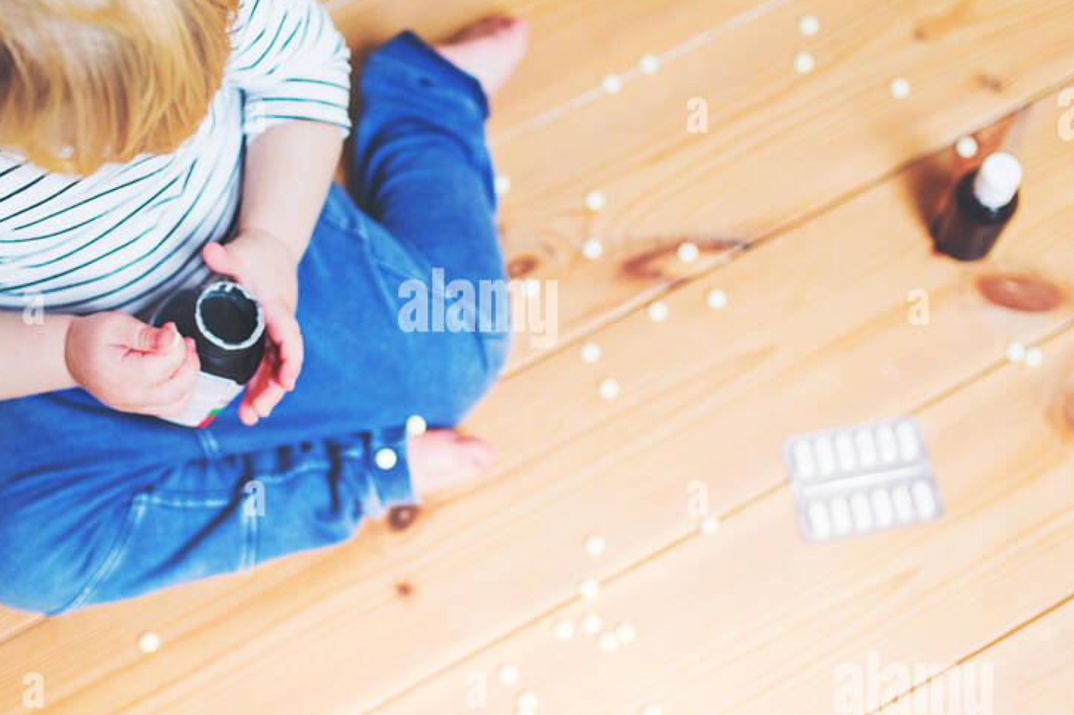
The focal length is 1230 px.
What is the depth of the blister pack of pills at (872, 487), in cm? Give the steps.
Opposite edges: (791, 493), (932, 466)
Physical size ≈ 12.7 cm
Size in pixels = √((932 - 791)² + (493 - 466)²) = 144 px
Depth = focal length × physical size / size in pixels = 1230 × 12.7 / 144 = 108.5 cm
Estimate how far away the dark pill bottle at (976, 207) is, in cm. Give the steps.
Opposite edges: (1012, 154), (947, 257)
Physical size ≈ 10.5 cm
Size in pixels = √((1012 - 947)² + (257 - 154)²) = 122 px
Depth = focal length × physical size / size in pixels = 1230 × 10.5 / 122 = 105.9 cm
